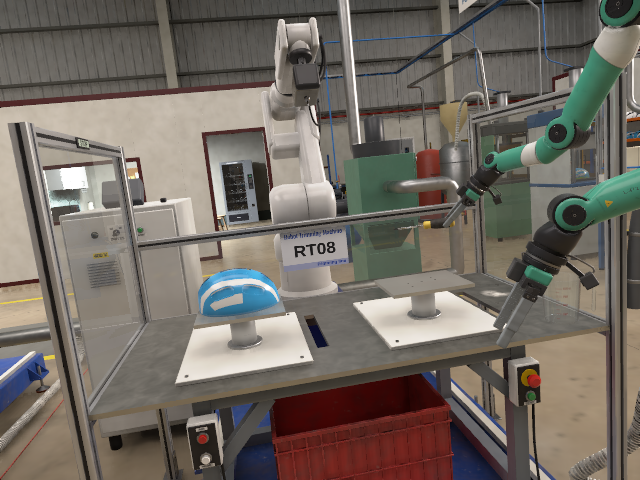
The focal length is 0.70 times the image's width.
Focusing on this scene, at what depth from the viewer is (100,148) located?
159.5 cm

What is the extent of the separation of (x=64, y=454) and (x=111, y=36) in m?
12.957

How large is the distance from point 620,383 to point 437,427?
58.2 centimetres

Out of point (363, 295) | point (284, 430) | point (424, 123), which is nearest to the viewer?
point (284, 430)

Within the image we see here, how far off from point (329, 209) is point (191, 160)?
19.303 ft

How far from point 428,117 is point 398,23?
2.942 metres

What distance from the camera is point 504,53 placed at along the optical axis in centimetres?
1441.1

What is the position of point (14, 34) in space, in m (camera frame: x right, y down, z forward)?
(-8.164, -5.491, 12.159)

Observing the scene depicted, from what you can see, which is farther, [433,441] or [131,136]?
[131,136]

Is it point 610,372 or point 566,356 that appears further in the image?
point 566,356

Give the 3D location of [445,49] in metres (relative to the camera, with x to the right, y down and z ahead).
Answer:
(3.728, -5.659, 13.516)

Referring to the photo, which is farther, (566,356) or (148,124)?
(148,124)

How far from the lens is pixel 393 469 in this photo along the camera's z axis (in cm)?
147.7

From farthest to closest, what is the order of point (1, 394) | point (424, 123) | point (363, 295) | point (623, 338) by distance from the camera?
1. point (424, 123)
2. point (1, 394)
3. point (363, 295)
4. point (623, 338)

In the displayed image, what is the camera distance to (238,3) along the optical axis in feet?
42.528

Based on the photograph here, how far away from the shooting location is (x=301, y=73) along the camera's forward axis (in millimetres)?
1601

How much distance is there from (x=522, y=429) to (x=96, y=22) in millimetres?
14451

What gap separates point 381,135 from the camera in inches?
180.03

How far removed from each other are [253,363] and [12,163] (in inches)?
296.53

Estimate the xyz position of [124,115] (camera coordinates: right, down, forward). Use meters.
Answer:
(-3.131, -1.994, 7.286)

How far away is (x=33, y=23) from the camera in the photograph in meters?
12.197

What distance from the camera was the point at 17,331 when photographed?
3612 millimetres

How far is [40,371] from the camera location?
10.479 feet
